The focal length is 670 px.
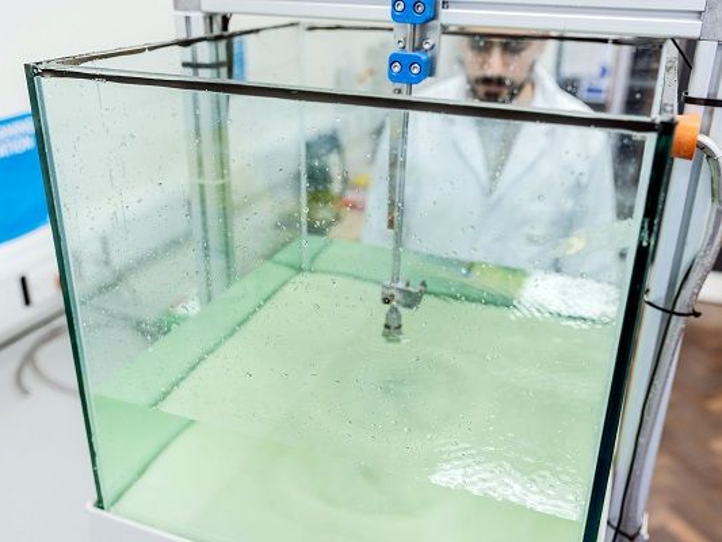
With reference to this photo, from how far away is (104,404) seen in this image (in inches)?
33.5

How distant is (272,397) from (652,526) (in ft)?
4.59

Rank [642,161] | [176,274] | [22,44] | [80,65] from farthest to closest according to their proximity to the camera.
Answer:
[22,44]
[176,274]
[80,65]
[642,161]

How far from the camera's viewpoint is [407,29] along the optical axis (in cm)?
81

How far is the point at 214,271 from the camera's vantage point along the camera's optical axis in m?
0.85

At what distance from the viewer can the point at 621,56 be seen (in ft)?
5.10

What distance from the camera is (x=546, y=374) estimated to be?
2.44ft

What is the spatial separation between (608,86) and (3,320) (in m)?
1.37

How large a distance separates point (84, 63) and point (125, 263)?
0.24 meters

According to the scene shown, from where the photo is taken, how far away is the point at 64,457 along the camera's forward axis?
3.75 ft

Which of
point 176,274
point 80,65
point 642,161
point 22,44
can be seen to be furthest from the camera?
point 22,44

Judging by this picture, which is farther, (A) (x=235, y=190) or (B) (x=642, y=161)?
(A) (x=235, y=190)

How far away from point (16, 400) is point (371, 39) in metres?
1.03

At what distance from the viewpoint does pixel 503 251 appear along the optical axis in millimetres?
1028

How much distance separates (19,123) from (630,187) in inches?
42.9

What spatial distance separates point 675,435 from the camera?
2089 mm

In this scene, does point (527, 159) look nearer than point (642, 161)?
No

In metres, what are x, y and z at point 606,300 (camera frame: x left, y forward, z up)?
(-0.28, 0.77, -0.03)

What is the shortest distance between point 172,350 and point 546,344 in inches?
19.1

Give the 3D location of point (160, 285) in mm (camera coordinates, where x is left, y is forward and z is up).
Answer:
(250, 842, -18)

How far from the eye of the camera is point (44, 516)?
3.39 feet

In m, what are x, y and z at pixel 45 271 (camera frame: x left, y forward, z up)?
(0.63, 1.36, 0.00)
